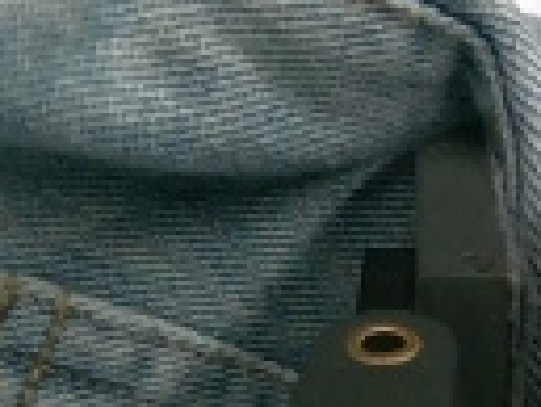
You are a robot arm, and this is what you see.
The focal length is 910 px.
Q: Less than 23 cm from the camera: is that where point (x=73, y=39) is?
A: yes
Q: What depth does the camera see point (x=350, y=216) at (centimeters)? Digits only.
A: 12.8
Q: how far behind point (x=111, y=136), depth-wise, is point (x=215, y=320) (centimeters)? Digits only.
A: 2.2
